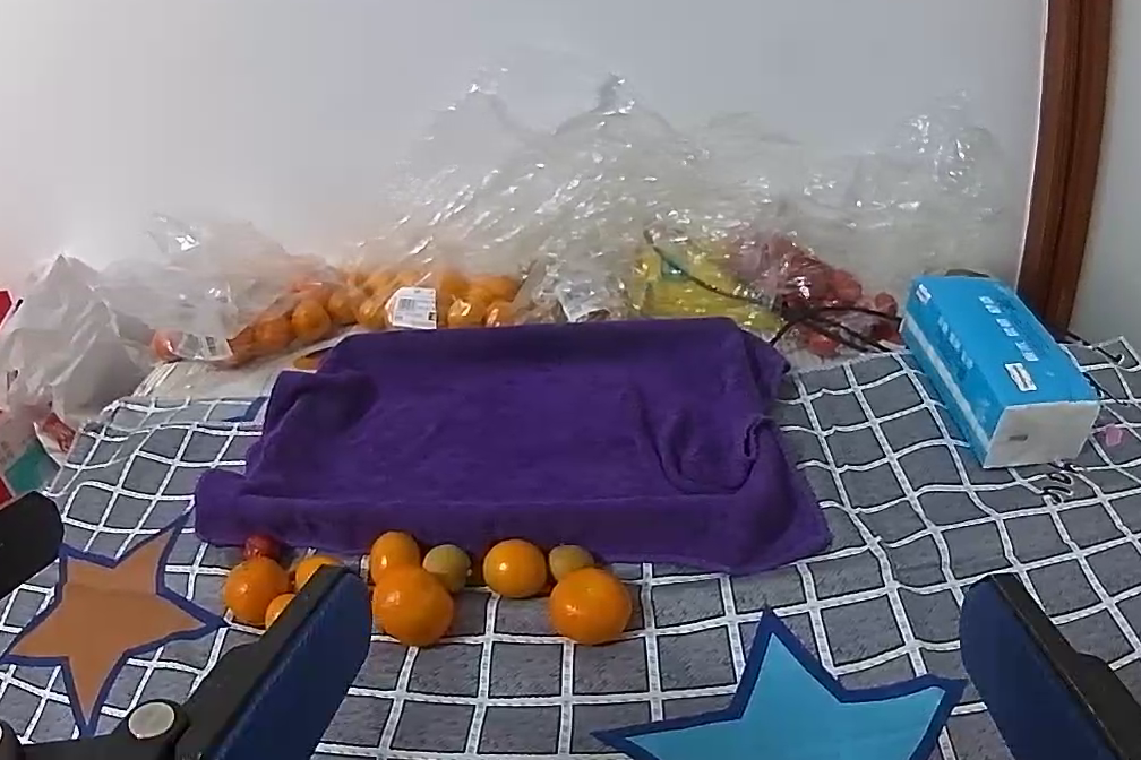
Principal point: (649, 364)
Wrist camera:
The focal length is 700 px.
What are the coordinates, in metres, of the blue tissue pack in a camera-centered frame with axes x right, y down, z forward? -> 0.216, 0.006, 0.405
